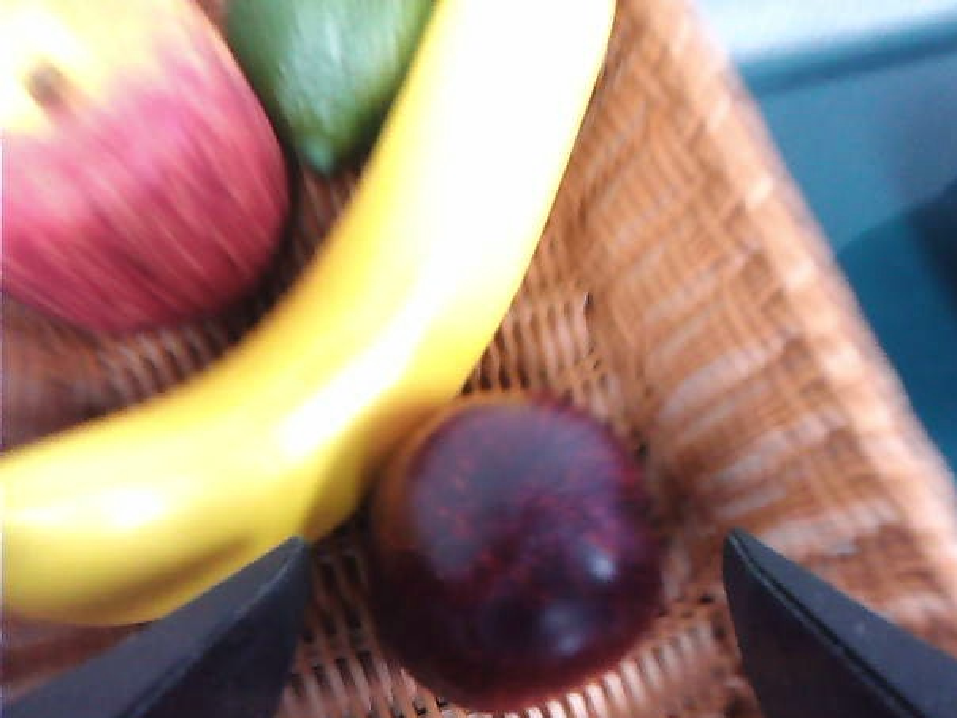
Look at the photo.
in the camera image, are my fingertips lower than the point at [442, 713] no
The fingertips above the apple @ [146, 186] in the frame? no
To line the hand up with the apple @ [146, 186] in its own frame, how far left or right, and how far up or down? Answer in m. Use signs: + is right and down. (-0.070, -0.058)
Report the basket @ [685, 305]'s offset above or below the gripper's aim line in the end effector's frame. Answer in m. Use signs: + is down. -0.028
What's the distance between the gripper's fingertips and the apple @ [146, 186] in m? 0.097
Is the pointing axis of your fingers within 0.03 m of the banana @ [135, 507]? no
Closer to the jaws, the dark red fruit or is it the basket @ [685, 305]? dark red fruit
